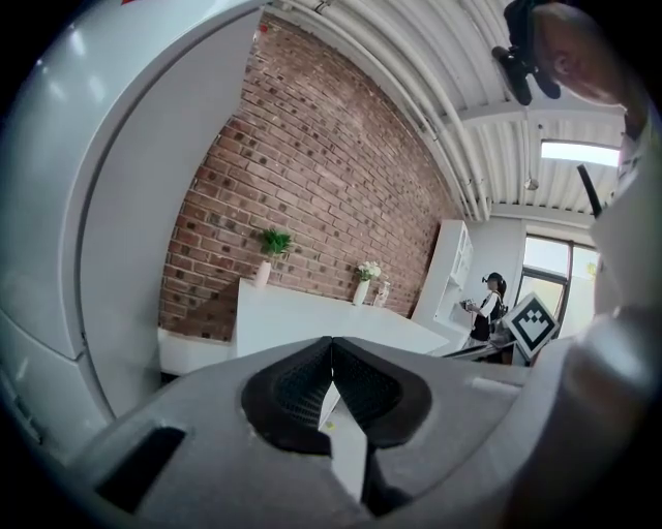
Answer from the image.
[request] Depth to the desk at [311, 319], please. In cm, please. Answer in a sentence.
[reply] In camera coordinates, the desk at [311, 319] has a depth of 57.8cm.
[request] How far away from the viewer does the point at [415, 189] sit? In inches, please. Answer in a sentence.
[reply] The camera sees the point at [415, 189] at a depth of 53.8in.
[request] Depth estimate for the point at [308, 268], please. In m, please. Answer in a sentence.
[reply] The point at [308, 268] appears at a camera distance of 0.910m.
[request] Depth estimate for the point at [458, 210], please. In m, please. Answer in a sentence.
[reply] In this image, the depth of the point at [458, 210] is roughly 2.230m.
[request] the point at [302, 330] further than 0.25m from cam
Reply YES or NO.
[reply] YES
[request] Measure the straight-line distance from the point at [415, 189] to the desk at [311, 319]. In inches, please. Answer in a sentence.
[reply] The distance from the point at [415, 189] to the desk at [311, 319] is 59.6in.
